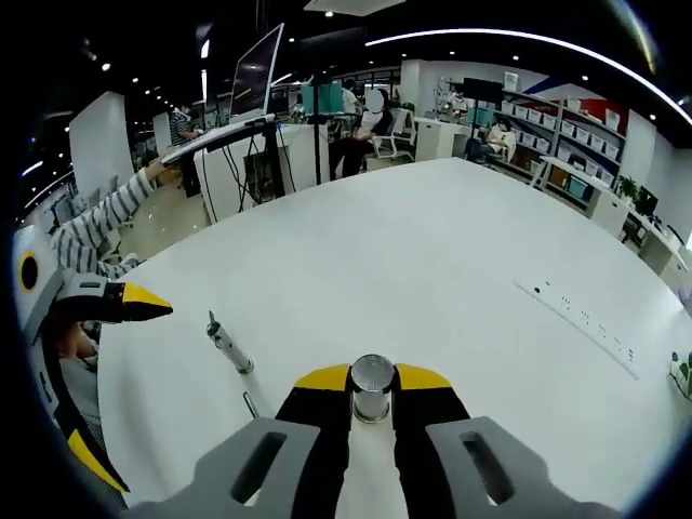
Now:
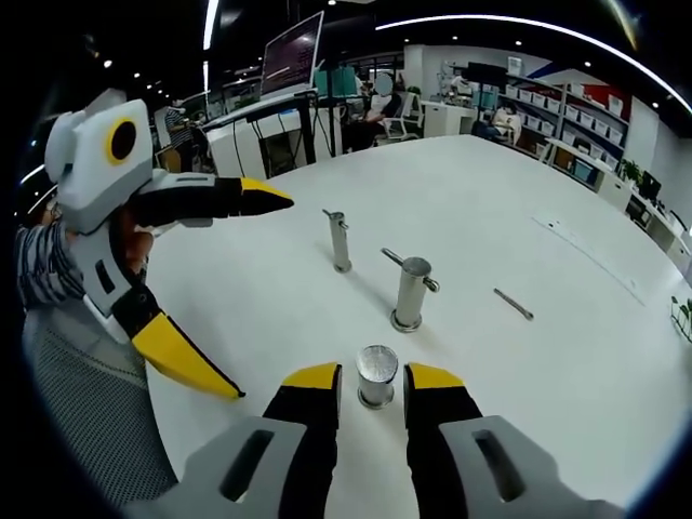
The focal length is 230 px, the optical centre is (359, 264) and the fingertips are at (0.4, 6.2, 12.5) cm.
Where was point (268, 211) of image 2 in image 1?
[153, 316]
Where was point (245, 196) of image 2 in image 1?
[128, 306]
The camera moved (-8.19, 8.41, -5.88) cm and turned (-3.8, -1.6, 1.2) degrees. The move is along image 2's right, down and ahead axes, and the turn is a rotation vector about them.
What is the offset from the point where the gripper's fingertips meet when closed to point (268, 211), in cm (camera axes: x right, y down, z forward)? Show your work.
In image 1: (153, 316)
Lens distortion: too large to triangulate
Estimated depth ~ 18.1 cm
Right of the camera ~ -7.7 cm
Down from the camera ~ -4.5 cm
From the fingertips = (right, down, depth) - fingertips = (-7.7, -4.5, 18.1) - (0.4, 6.2, 12.5) = (-8.1, -10.7, 5.6) cm
Between the fingers? no
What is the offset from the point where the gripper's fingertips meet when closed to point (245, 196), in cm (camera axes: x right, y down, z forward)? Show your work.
In image 1: (128, 306)
Lens distortion: too large to triangulate
Estimated depth ~ 16.0 cm
Right of the camera ~ -8.9 cm
Down from the camera ~ -5.4 cm
From the fingertips = (right, down, depth) - fingertips = (-8.9, -5.4, 16.0) - (0.4, 6.2, 12.5) = (-9.3, -11.6, 3.5) cm
Between the fingers? no
